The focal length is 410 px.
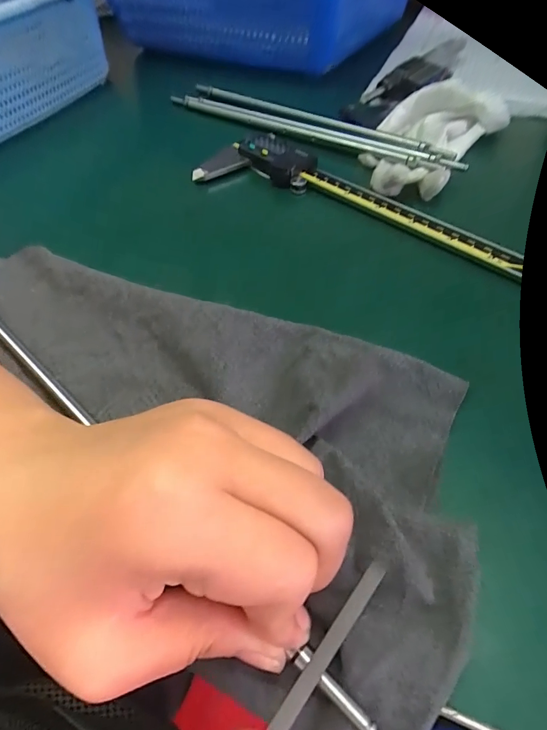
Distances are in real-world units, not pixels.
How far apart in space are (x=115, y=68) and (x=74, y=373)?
56.1 centimetres

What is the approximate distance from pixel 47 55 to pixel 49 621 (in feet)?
1.486

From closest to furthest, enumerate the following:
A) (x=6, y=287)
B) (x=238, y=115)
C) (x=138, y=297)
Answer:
(x=138, y=297) < (x=6, y=287) < (x=238, y=115)

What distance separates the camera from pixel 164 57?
48.9 cm

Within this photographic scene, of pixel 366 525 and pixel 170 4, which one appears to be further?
pixel 170 4

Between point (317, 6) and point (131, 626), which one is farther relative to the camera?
point (317, 6)

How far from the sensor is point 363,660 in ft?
0.393

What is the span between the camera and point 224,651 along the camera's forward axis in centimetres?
11.8

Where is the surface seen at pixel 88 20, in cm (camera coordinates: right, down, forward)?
(-16.6, -31.0, 36.6)

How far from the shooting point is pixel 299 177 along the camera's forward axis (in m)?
0.286

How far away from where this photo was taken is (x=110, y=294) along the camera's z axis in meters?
0.213

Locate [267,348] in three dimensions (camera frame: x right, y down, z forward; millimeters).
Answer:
(-3, -8, 190)

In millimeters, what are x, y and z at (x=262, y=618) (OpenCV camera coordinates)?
(-3, 66, 107)

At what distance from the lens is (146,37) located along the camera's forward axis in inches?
19.22

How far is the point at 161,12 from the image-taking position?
44.8cm

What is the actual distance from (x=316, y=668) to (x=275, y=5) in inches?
20.08

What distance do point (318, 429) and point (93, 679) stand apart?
101 mm

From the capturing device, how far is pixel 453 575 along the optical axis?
0.132 meters

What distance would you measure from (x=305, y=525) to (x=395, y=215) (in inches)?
8.35

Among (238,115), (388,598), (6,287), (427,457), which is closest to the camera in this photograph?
(388,598)

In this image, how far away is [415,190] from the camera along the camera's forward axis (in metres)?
0.281

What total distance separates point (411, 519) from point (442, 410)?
5.2cm

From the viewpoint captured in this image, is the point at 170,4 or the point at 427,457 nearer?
the point at 427,457
